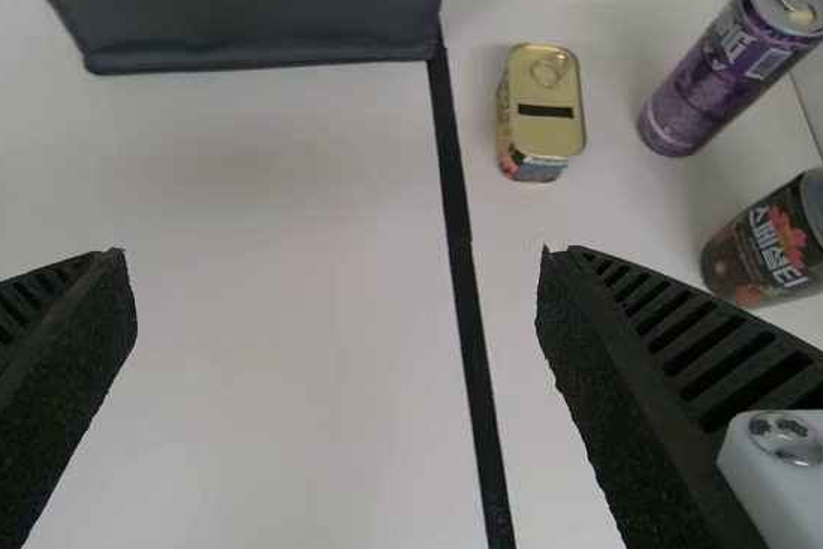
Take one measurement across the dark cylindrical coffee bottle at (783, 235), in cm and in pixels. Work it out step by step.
True span ≈ 6.7 cm
Endpoints: (770, 194), (803, 294)
Span in pixels = sqrt((803 - 770)^2 + (294 - 194)^2) = 105 px
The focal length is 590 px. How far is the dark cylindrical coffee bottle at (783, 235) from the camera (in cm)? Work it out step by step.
Distance from the camera = focal length * true span / span in pixels = 590 * 6.7 / 105 = 37.6 cm
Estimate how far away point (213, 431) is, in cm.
39.3
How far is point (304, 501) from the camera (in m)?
0.38
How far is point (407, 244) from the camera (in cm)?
44.5
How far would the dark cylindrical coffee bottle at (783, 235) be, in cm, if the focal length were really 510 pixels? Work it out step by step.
Distance from the camera = focal length * true span / span in pixels = 510 * 6.7 / 105 = 32.5 cm
